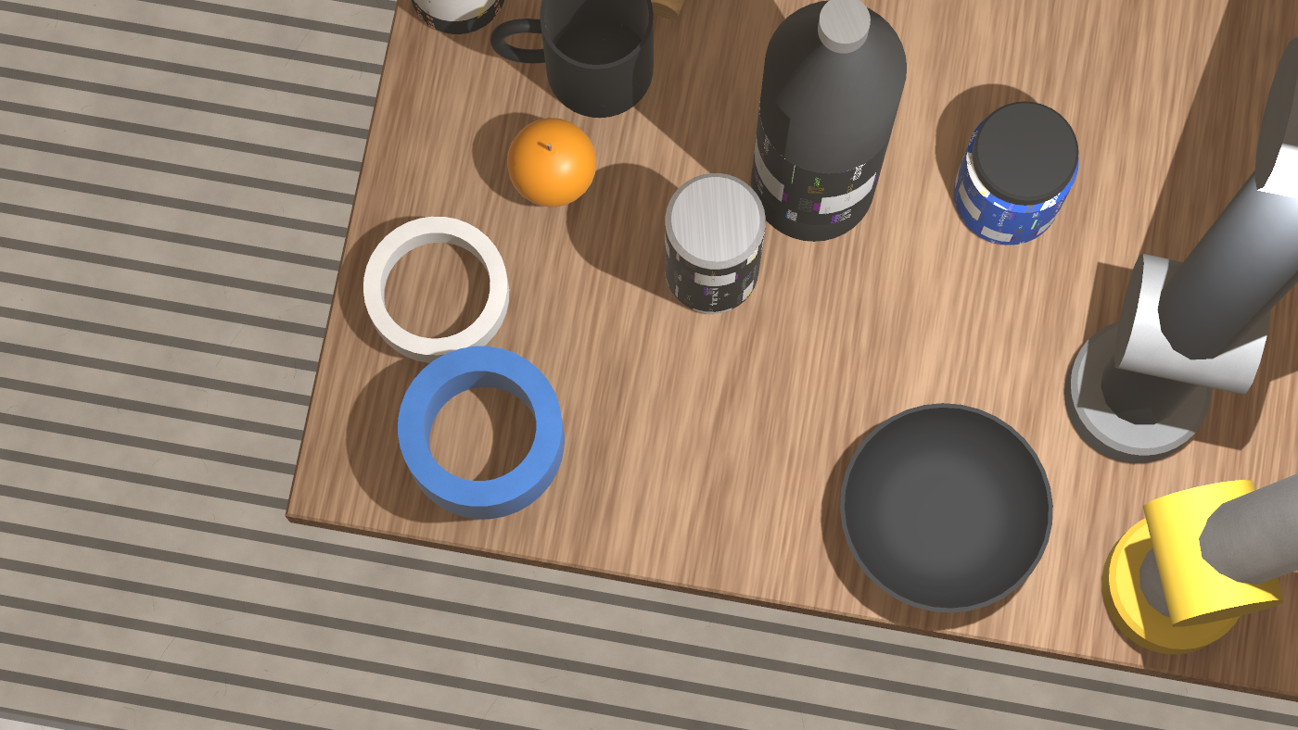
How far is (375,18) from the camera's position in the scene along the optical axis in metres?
2.49

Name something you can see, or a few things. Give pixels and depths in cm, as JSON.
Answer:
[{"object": "bowl", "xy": [947, 508], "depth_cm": 172.4}]

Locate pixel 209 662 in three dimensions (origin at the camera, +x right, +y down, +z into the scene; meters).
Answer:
(-0.407, 0.276, 2.336)

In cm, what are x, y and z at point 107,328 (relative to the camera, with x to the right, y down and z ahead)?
(-51.9, -3.5, 241.2)

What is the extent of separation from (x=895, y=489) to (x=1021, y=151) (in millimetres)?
246

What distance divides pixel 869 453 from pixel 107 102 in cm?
106.4

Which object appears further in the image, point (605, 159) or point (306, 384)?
point (306, 384)

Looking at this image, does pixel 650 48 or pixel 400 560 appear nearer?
pixel 650 48

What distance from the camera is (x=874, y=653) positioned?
2336mm

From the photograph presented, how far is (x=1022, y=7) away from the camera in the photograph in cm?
181.4

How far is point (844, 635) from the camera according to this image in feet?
7.68

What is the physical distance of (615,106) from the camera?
1776 mm

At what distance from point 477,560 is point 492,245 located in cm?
66.7

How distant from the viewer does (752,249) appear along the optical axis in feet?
5.41

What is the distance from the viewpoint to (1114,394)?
167.9 centimetres

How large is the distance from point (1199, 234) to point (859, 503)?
31.3 cm

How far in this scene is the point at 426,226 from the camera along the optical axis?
175.2 cm

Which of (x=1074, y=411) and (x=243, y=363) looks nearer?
(x=1074, y=411)
